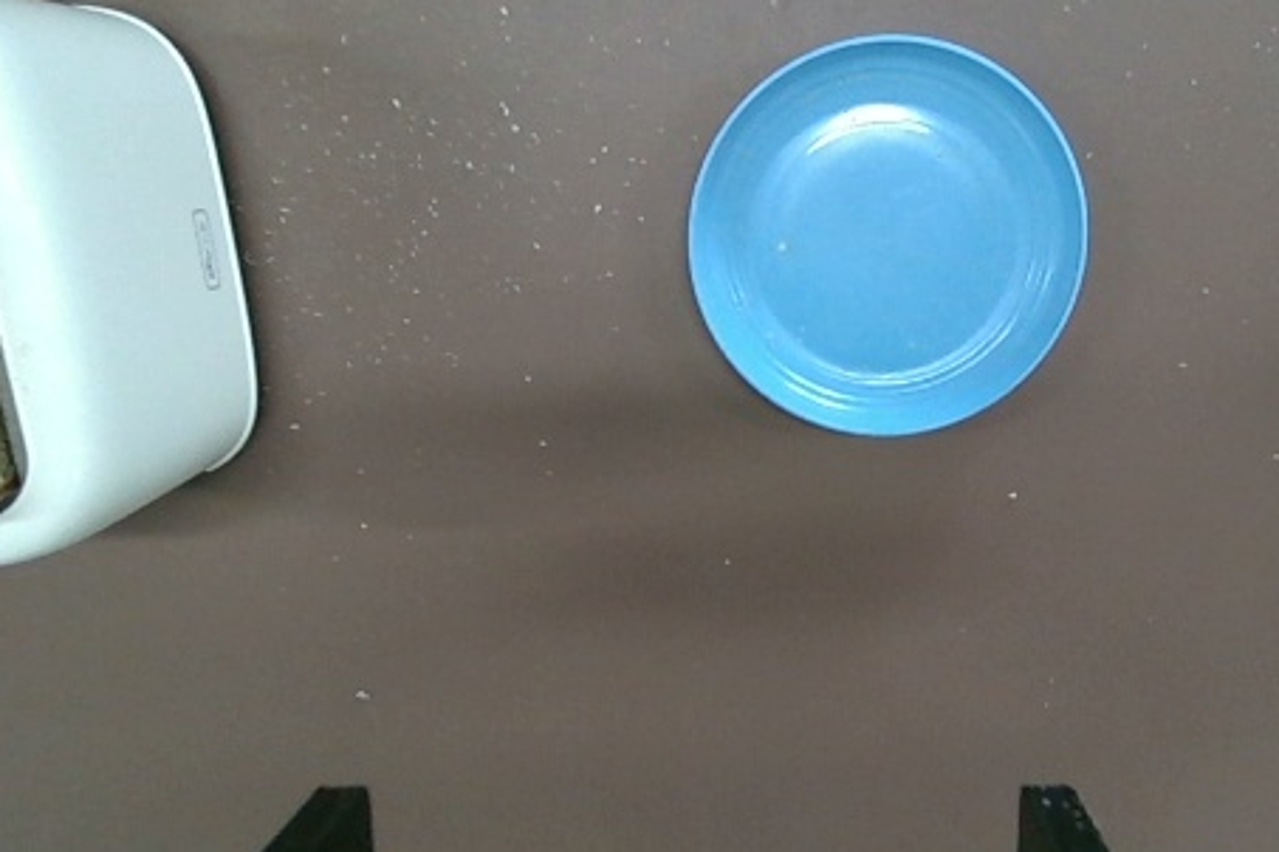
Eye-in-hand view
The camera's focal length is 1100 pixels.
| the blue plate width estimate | 20 centimetres. |
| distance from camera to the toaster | 41 centimetres. |
